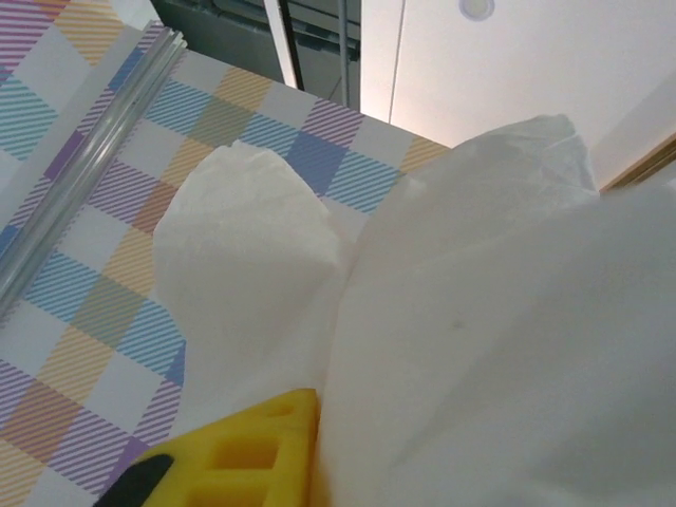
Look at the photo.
### Distance of pixel x=111, y=260 from the lens (millimetres)?
around 649mm

### How long would a straight line from pixel x=153, y=193 to pixel x=303, y=59 be (millimetres)?
around 2294mm

### what depth is pixel x=144, y=368 at
[millimetres]
around 606mm

### Please tell me the depth of pixel x=303, y=59 as seen from the camera. [millimetres]
around 2652mm

